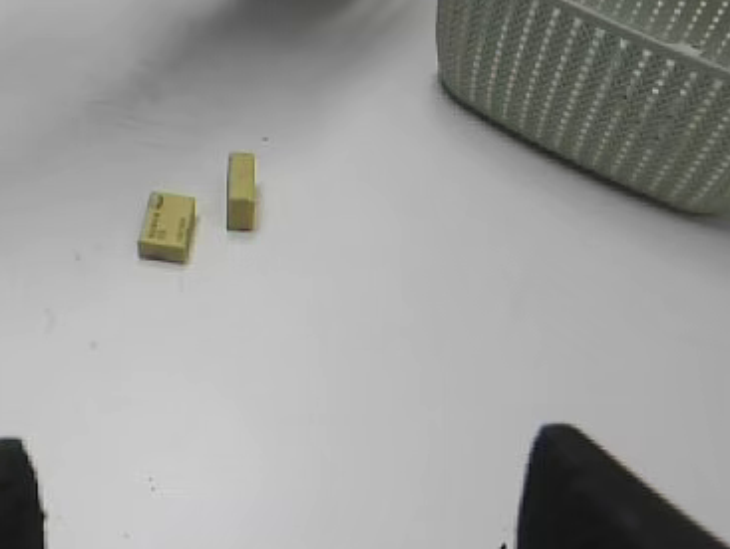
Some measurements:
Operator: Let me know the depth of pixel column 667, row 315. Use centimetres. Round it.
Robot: 45 centimetres
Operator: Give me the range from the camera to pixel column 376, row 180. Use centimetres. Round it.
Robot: 48 centimetres
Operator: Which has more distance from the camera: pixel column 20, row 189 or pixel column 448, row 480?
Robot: pixel column 20, row 189
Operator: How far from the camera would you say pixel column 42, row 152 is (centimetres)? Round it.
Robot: 46 centimetres
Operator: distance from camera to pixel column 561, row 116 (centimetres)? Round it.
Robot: 48 centimetres
